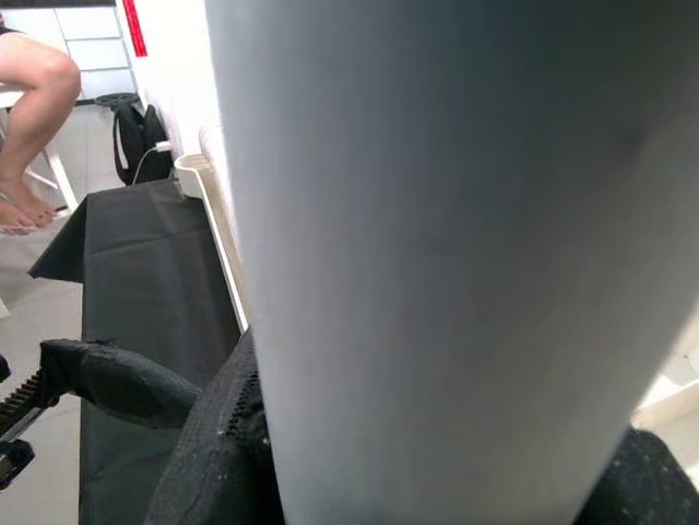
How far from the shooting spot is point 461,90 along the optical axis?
0.137 ft

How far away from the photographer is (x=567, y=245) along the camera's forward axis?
0.150 feet

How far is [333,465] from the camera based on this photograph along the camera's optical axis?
62 millimetres

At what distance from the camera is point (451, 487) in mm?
60

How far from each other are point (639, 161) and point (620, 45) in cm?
1.1

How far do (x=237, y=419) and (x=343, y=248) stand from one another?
0.105ft

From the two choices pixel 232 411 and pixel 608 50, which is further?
pixel 232 411

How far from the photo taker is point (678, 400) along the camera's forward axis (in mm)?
232

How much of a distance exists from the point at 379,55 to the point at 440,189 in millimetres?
14

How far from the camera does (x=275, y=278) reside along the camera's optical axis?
0.186 ft

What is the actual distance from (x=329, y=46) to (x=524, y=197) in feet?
0.08

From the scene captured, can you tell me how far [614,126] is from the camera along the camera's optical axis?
4.2cm

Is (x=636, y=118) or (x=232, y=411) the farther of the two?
(x=232, y=411)

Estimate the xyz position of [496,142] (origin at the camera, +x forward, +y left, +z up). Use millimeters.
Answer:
(43, -14, 11)

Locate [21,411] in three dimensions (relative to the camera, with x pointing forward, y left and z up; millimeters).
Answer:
(178, 133, -63)

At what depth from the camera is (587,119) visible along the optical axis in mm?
41

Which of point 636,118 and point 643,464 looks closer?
point 636,118

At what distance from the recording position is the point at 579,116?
4.1 centimetres

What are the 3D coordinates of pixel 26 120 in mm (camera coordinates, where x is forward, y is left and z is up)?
(1063, 780, 326)

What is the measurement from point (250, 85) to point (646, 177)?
0.137 feet

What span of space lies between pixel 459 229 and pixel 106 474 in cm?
33.9
